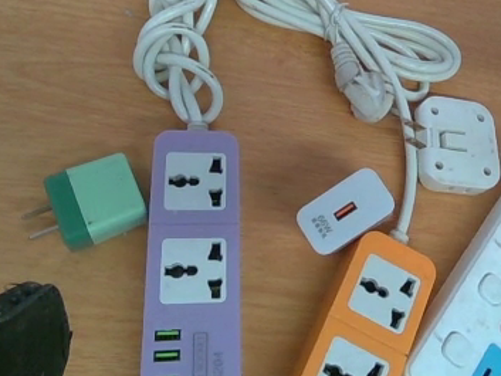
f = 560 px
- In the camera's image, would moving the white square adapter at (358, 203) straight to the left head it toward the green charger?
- yes
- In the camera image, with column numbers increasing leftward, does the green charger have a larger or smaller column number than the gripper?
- larger
